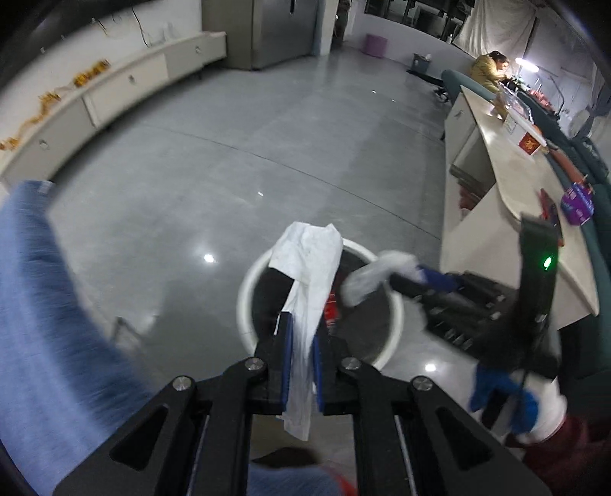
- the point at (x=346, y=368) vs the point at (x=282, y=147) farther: The point at (x=282, y=147)
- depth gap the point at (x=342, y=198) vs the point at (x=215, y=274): 189mm
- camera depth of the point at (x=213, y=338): 546mm
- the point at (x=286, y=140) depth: 957mm
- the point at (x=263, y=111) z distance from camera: 1080mm
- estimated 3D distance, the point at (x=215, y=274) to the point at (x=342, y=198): 505mm
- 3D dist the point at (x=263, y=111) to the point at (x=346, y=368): 1320mm
